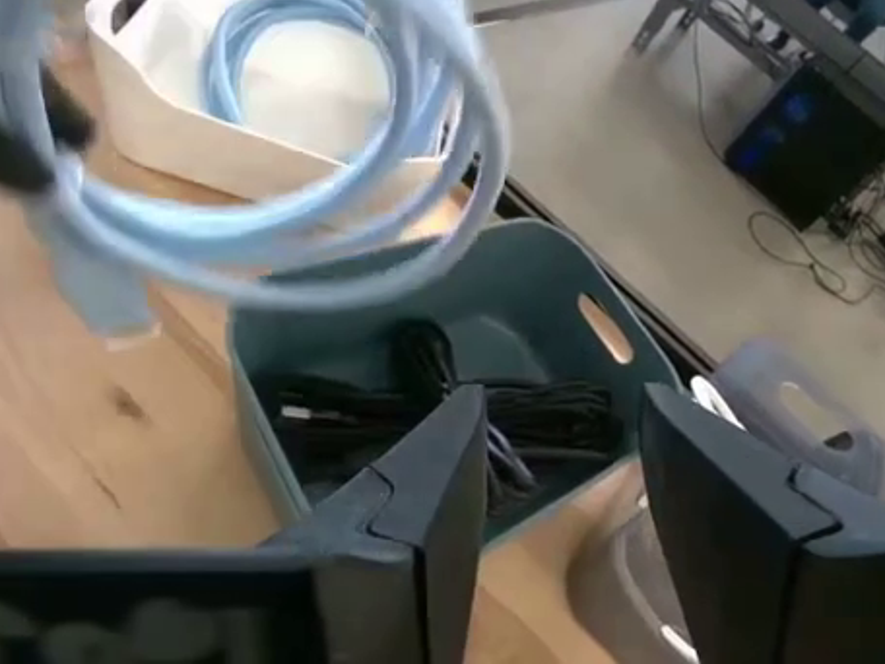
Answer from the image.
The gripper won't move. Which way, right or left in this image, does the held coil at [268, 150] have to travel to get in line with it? right
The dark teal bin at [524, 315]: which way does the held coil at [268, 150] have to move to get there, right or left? right
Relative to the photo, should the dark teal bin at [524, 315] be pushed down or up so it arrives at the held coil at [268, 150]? up
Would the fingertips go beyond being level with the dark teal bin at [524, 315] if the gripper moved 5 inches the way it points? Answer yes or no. no
